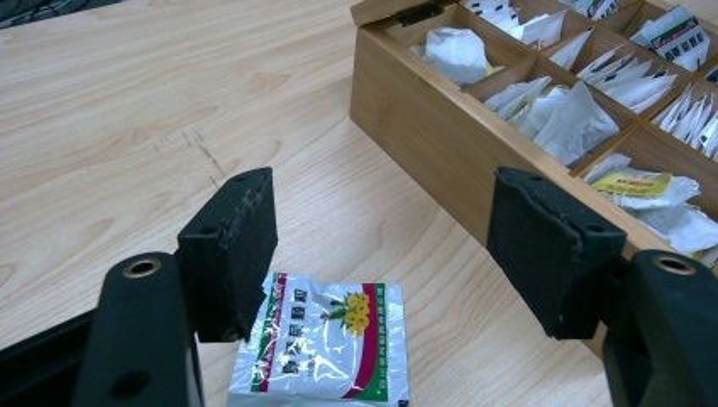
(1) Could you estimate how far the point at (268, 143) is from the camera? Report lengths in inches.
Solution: 10.4
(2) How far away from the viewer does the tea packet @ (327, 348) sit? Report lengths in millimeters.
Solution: 177
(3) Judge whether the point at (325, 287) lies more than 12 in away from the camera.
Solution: No.
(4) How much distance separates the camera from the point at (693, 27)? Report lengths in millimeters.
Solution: 258
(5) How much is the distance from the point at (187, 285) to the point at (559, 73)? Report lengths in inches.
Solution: 9.0
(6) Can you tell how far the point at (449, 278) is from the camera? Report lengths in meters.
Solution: 0.215
